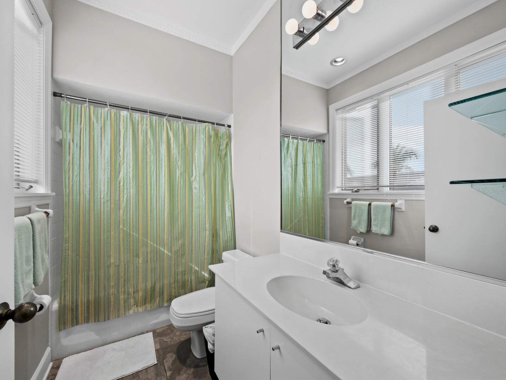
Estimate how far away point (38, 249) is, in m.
1.030
